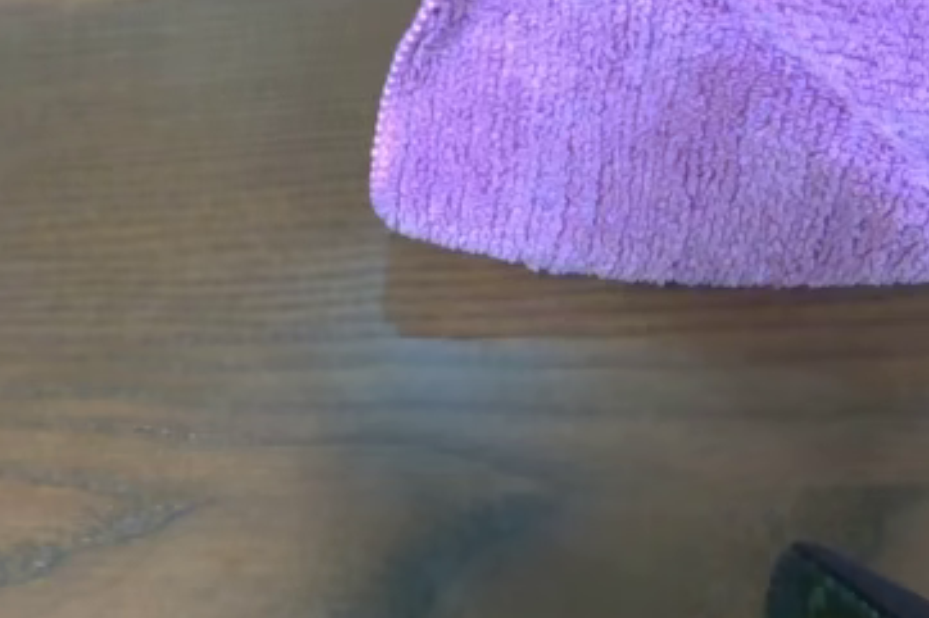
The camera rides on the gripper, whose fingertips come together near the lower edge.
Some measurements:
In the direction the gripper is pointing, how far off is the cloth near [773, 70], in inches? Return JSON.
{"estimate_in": 4.1}
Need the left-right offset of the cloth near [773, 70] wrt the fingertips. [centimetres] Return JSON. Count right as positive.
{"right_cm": 8.7}
